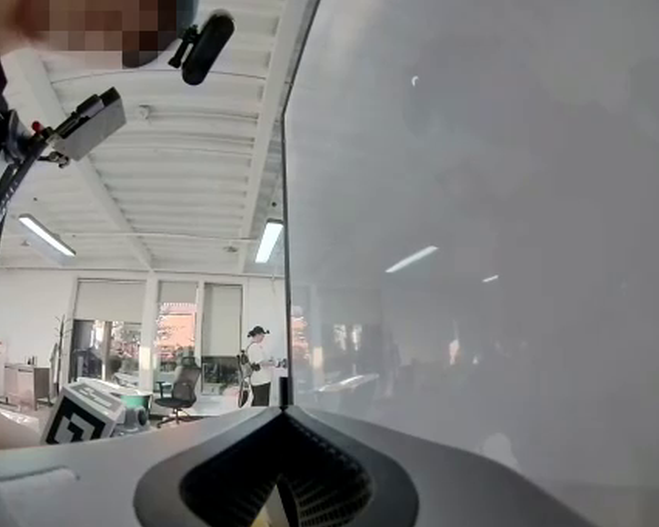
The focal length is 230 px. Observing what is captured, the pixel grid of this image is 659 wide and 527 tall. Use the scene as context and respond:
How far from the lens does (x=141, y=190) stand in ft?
6.288

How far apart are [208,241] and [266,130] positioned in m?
1.957

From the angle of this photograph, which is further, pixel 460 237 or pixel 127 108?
pixel 127 108

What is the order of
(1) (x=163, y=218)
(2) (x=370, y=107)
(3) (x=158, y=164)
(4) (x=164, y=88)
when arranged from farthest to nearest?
(1) (x=163, y=218), (3) (x=158, y=164), (4) (x=164, y=88), (2) (x=370, y=107)

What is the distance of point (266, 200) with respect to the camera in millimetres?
2444

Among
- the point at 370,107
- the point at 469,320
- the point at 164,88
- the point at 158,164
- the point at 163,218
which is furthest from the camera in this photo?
the point at 163,218

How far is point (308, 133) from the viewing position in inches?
12.84

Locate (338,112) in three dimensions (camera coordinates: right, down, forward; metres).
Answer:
(0.014, -0.167, 0.240)

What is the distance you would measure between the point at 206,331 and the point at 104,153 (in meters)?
2.527

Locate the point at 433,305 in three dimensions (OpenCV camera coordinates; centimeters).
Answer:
(5.7, 2.2, 12.4)

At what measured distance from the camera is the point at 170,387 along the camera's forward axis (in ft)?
8.483

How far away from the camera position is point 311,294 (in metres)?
0.281

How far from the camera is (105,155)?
1.402 m

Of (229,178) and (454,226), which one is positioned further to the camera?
(229,178)

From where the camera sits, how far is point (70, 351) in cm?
201.8

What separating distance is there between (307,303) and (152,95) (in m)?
1.872

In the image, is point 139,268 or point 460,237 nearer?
point 460,237

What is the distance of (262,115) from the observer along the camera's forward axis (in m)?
1.426

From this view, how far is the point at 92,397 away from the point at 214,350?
10.818ft

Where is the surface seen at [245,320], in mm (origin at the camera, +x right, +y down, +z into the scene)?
(-1193, 815, 3114)

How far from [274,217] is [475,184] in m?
2.770

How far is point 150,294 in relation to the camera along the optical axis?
2.710 m

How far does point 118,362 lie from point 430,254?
13.330ft
